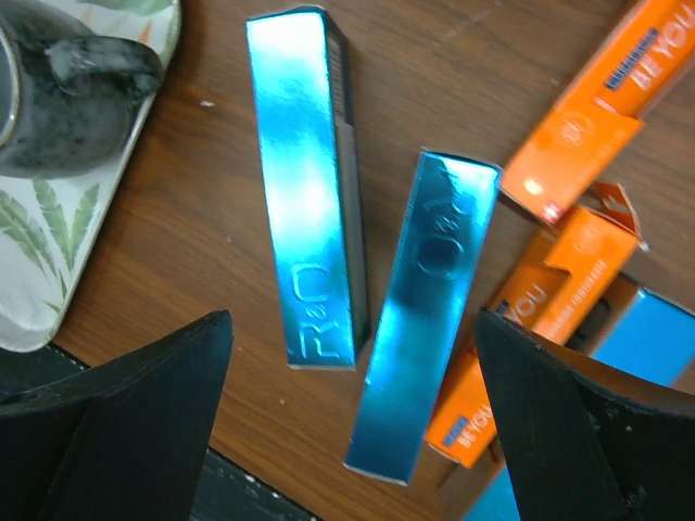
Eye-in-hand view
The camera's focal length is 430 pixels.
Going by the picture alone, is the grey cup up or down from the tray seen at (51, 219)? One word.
up
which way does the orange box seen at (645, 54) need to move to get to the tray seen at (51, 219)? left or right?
left
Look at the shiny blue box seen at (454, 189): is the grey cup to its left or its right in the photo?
left
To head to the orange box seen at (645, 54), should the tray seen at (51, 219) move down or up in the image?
up
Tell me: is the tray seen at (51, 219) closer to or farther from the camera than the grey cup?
farther
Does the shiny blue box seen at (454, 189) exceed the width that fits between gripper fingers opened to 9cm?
No.
